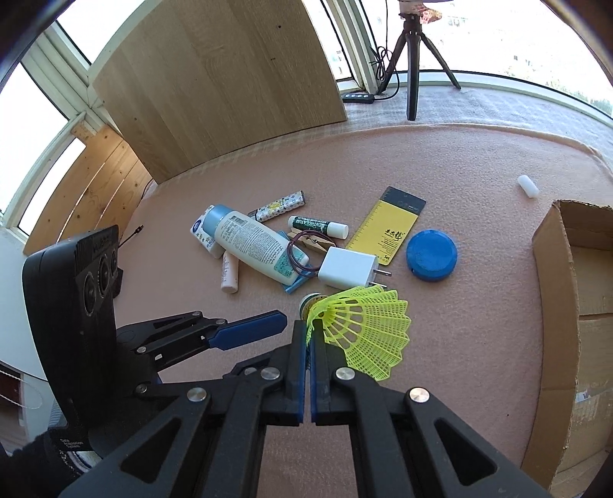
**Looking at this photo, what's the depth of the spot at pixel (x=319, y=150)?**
13.0 in

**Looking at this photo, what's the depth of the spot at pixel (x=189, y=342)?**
5.2 in

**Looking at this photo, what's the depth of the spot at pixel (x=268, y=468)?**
6.5 in

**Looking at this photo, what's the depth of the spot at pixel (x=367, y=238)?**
9.3 in

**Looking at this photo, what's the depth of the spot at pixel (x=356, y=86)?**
14.9 in

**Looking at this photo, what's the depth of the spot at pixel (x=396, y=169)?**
10.3 in

